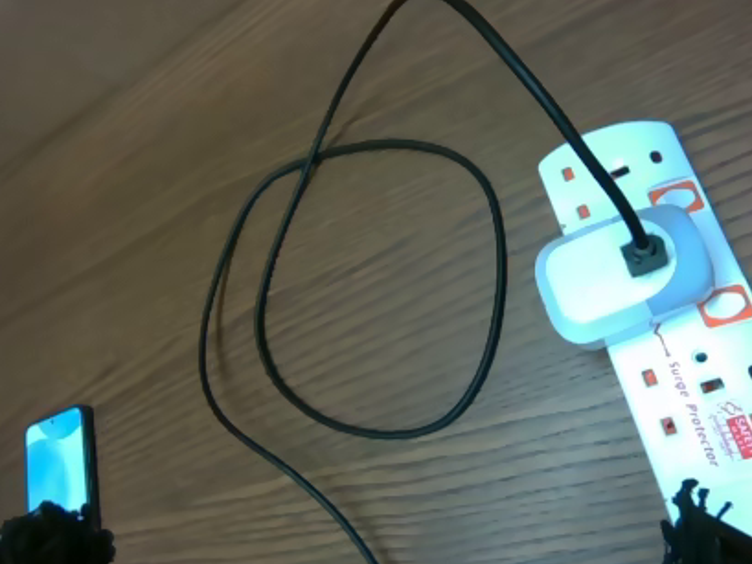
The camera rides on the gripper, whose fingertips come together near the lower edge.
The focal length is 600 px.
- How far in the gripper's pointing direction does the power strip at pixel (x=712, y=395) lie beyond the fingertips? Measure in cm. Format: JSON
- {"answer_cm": 14.5}
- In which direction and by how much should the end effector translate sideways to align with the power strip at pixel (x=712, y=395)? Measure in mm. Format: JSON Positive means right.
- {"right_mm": 139}
